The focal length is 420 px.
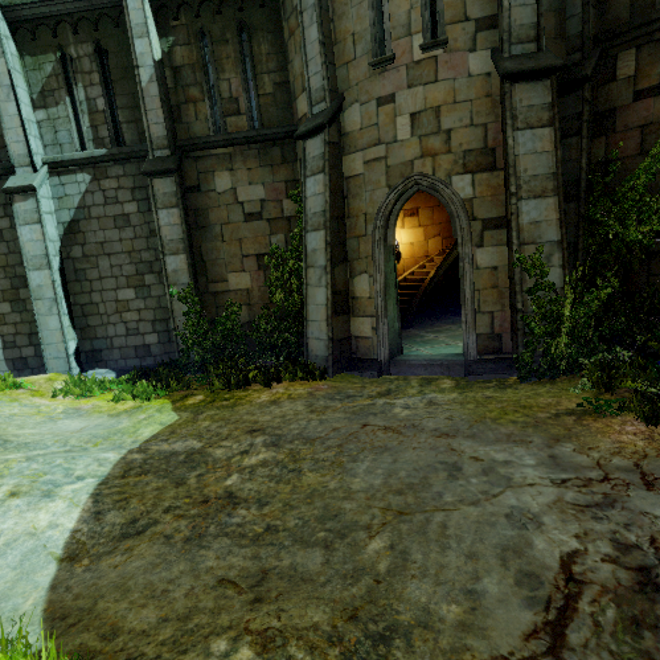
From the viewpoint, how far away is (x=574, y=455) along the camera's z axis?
4703mm

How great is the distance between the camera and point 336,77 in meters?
9.28

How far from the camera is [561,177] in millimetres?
7451

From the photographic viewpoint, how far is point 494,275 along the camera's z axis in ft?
27.2

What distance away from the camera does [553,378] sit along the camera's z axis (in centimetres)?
743

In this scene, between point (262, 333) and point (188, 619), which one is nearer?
point (188, 619)

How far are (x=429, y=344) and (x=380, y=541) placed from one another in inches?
334

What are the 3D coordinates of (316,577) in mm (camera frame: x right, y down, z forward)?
(-103, 1992, 3301)

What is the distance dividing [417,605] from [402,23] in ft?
30.9

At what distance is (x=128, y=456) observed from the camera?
5.80 meters

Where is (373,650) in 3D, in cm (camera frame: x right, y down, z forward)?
(28, 201, 255)

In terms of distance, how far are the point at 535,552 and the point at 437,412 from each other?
3364mm

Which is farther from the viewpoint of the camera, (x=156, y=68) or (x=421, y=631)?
(x=156, y=68)

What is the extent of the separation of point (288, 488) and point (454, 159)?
22.3 ft

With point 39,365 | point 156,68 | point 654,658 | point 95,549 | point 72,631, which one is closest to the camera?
point 654,658

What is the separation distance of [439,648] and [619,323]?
22.1ft

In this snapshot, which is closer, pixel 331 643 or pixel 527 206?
pixel 331 643

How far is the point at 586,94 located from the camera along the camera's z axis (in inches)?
298

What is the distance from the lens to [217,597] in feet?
10.3

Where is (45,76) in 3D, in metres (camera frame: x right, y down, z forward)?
(-7.17, -6.38, 11.17)

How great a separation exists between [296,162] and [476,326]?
6.26 metres

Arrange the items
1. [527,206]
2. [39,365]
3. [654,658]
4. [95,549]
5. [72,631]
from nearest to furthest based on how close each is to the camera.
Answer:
[654,658] → [72,631] → [95,549] → [527,206] → [39,365]

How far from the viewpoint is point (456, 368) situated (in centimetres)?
864
